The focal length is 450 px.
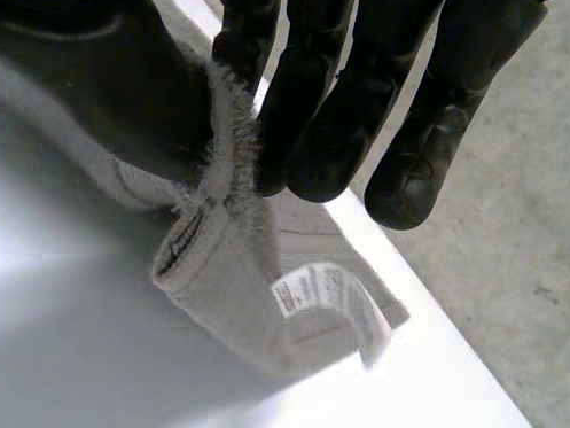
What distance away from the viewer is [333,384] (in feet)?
1.046

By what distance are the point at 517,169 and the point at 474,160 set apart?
4.8 centimetres

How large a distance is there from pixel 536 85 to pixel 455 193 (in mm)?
143

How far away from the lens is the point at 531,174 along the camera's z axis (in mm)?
528

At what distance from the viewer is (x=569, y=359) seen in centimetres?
52.9

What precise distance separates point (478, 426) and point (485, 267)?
0.622 ft

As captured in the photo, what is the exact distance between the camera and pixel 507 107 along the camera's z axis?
53.2cm

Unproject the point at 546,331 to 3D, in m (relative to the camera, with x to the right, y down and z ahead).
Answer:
(0.304, 0.137, 0.536)

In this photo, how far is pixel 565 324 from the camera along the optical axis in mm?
527

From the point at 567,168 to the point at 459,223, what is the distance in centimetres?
12.6

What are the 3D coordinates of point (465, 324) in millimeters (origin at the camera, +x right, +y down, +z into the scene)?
(225, 138, 574)

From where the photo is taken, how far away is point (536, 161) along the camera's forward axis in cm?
52.5

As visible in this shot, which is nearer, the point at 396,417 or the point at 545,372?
the point at 396,417

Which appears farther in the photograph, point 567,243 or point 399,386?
point 567,243

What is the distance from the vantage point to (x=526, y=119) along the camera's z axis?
525mm

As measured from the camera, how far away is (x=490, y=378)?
55.2cm
